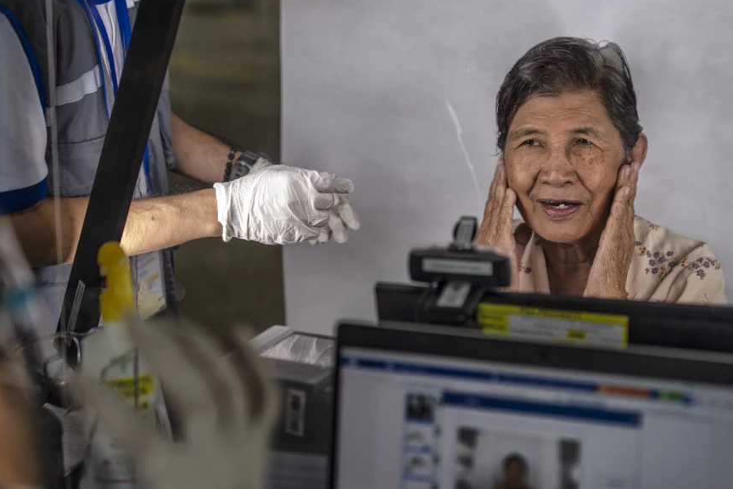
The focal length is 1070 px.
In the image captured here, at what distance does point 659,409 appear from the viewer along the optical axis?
1.00 m

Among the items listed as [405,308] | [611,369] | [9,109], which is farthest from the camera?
[9,109]

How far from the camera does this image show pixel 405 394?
42.4 inches

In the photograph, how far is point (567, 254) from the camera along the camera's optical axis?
2.08 m

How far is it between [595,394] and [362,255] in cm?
123

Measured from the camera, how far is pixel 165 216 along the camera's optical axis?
209 cm

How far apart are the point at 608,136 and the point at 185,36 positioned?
33.9 inches

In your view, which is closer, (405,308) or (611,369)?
(611,369)

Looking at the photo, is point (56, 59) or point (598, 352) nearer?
point (598, 352)

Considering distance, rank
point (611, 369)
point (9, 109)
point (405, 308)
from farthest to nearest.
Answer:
point (9, 109) > point (405, 308) > point (611, 369)

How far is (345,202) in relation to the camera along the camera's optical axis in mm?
2153

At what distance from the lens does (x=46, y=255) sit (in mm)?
2014

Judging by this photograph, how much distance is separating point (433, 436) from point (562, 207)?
3.52 feet

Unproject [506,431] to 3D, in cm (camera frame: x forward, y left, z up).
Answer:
(104, -14, -18)

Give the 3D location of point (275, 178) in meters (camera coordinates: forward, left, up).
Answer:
(2.11, 0.18, 0.13)

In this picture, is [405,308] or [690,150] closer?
[405,308]

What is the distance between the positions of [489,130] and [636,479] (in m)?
1.15

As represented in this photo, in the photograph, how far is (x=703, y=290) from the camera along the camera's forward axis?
6.57 ft

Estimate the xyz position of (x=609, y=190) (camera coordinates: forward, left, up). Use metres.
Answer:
(2.03, -0.47, 0.10)

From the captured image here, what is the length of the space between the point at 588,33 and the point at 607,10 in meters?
0.05

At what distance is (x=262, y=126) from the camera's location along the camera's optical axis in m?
2.21

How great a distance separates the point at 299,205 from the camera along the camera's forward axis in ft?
6.94

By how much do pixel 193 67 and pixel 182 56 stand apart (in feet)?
0.10
